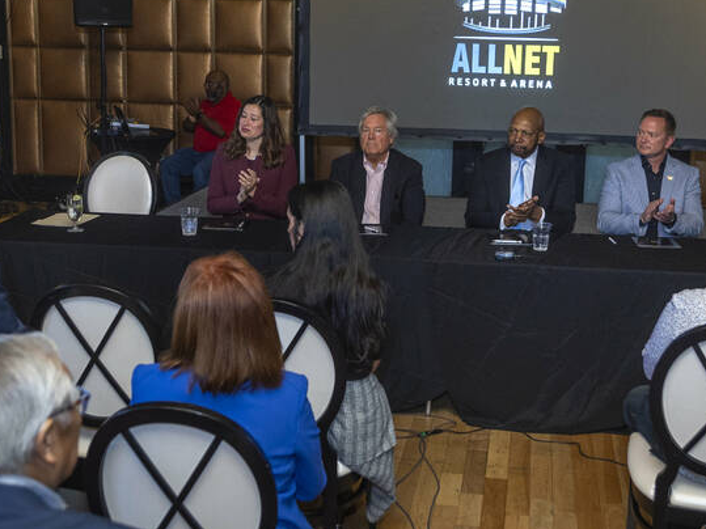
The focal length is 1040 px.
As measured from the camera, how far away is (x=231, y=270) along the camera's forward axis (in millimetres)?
2224

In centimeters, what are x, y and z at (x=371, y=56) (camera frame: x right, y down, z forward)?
(14, -145, 737)

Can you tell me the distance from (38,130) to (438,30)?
4.15 meters

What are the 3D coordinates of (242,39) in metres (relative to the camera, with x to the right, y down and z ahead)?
(-0.93, -1.93, 9.16)

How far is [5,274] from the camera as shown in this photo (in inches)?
176

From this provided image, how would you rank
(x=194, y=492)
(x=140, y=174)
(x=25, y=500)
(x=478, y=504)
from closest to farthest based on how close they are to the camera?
(x=25, y=500) → (x=194, y=492) → (x=478, y=504) → (x=140, y=174)

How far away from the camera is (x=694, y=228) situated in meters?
5.09

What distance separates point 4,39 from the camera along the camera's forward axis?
953cm

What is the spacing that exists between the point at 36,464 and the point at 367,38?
20.3 ft

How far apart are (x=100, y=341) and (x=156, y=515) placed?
3.50 feet

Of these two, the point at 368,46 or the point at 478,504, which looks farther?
the point at 368,46

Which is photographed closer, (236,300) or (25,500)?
(25,500)

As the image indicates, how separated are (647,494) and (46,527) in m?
1.91

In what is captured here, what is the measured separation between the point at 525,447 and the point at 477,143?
4.89m

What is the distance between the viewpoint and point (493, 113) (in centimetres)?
729

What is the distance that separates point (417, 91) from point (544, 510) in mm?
4294

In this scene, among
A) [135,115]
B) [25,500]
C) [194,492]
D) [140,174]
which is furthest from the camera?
[135,115]

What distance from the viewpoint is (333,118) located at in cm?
751

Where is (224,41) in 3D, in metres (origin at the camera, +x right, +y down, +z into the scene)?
(-1.10, -1.93, 9.20)

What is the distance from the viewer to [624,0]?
697 cm

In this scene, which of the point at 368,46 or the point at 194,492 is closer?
the point at 194,492

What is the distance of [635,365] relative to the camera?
4149mm

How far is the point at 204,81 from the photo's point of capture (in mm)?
9003
